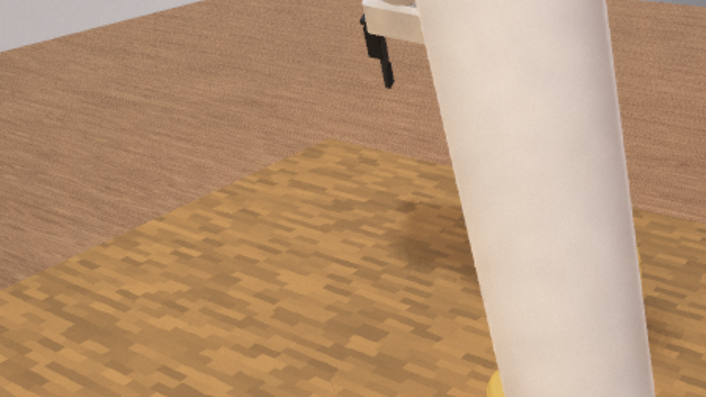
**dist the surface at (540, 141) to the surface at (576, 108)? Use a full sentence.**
The segment joining the surface at (540, 141) and the surface at (576, 108) has a length of 14 millimeters.

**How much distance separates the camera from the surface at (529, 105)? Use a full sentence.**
The surface at (529, 105) is at a depth of 255 millimeters.

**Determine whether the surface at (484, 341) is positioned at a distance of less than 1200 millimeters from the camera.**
yep

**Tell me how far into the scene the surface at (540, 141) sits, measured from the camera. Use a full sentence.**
The surface at (540, 141) sits 260 millimeters from the camera.

